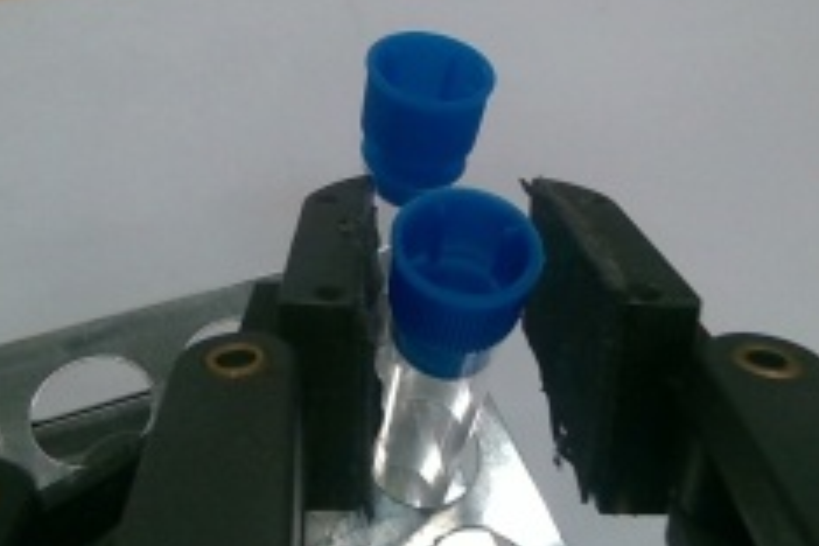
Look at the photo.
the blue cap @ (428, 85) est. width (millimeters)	12
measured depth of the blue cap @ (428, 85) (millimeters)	84
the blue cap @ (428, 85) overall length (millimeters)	19
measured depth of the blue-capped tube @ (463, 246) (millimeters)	79
